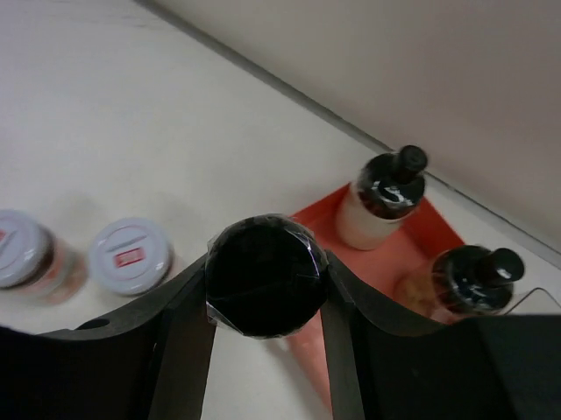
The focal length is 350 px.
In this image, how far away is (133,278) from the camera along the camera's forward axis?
26.4cm

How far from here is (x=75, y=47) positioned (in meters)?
0.47

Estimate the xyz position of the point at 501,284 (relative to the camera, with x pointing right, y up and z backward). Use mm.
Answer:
(159, -52, -248)

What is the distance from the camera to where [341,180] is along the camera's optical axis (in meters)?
0.42

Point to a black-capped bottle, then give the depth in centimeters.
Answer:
(266, 273), 11.3 centimeters

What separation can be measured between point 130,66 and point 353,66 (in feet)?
0.98

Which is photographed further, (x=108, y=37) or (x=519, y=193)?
(x=108, y=37)

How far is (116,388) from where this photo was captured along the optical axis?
0.06 metres

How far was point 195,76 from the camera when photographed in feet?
1.54

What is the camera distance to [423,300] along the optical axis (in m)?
0.31

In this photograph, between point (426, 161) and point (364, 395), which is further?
point (426, 161)

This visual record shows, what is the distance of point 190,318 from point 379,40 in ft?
1.17

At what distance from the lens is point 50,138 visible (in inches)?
16.21

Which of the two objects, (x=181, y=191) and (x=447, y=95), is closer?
(x=447, y=95)

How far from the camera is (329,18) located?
373 mm

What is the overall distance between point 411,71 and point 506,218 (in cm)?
22.1

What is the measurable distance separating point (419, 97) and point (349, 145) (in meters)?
0.10

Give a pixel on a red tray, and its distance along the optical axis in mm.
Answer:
(394, 252), 388 mm

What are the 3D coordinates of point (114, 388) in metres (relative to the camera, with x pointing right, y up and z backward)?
(-0.028, -0.029, -0.057)
